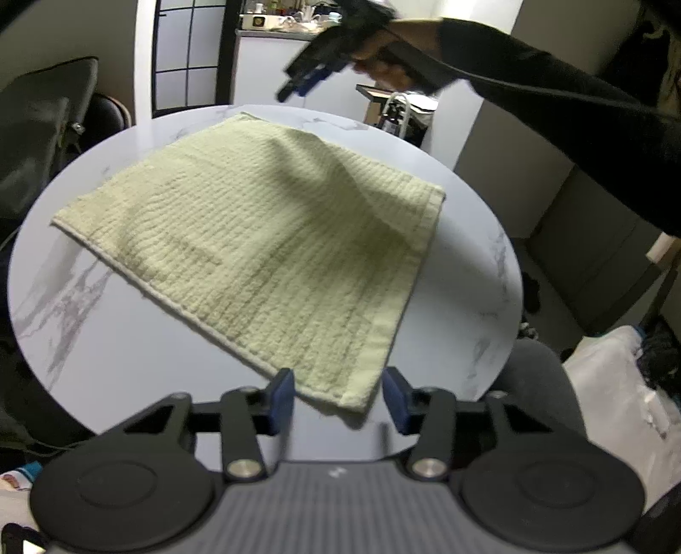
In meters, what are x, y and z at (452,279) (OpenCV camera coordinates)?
(0.101, -0.020, 0.264)

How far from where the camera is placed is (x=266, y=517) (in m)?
0.044

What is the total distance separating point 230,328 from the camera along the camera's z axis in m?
0.185

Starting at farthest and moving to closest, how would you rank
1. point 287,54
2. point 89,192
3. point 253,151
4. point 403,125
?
point 287,54
point 403,125
point 253,151
point 89,192

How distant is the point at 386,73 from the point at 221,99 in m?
2.389

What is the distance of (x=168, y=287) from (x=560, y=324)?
5.798 feet

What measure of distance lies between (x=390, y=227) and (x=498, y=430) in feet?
0.789

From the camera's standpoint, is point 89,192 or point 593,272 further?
point 593,272

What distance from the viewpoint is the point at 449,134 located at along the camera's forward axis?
1.117 meters

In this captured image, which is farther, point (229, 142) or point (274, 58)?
point (274, 58)

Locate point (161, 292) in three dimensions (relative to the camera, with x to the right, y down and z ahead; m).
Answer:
(-0.119, -0.006, 0.190)

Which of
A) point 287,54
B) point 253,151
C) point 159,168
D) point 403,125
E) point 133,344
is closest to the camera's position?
point 133,344

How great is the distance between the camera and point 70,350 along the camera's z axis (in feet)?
0.477

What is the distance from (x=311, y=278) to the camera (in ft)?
0.738

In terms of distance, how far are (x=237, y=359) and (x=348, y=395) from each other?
0.220 ft

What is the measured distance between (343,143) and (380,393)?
14.56 inches

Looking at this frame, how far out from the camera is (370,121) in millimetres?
1607

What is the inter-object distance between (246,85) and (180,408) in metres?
2.136

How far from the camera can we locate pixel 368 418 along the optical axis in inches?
6.64

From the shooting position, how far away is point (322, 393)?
0.556ft

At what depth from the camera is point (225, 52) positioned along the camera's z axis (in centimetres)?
169.0

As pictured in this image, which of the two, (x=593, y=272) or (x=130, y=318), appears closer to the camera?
(x=130, y=318)

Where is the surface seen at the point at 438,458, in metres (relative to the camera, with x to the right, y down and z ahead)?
(0.022, 0.035, 0.061)
